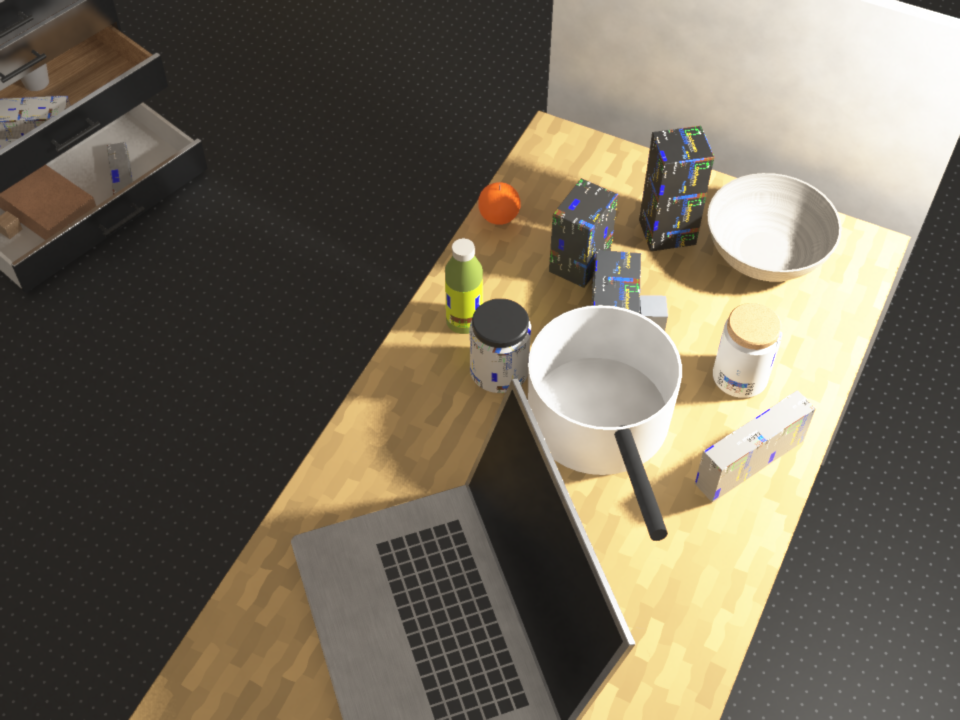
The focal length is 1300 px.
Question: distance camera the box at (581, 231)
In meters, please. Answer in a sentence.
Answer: The box at (581, 231) appears at a camera distance of 1.83 m.

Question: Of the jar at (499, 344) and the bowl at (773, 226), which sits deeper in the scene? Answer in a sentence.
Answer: Comparing the bowl at (773, 226) and the jar at (499, 344), the more distant object is the bowl.

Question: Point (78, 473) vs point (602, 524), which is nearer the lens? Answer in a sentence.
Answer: Of point (78, 473) and point (602, 524), the shallower in depth is point (602, 524).

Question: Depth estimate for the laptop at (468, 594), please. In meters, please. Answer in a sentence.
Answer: Relative to the camera, the laptop at (468, 594) sits at a depth of 1.62 m.

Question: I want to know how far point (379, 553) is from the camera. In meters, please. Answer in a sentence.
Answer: The distance between the lens and point (379, 553) is 1.65 m.

